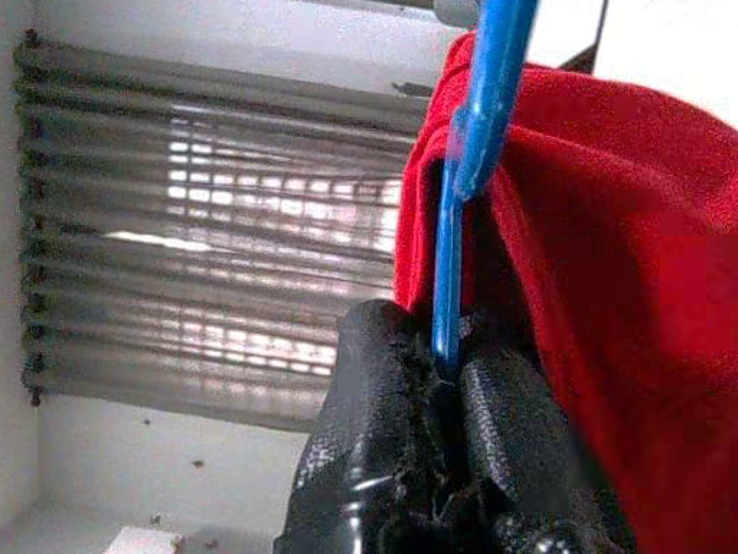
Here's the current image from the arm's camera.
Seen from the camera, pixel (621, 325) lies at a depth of 10.2 centimeters.
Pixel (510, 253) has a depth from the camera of 8.7 centimeters.
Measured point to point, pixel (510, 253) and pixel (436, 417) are 3.0 centimeters apart.
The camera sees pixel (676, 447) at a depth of 10.3 centimeters.
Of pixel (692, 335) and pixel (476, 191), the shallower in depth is pixel (476, 191).
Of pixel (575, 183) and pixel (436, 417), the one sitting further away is pixel (575, 183).
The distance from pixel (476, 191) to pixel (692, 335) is 5.6 centimeters.
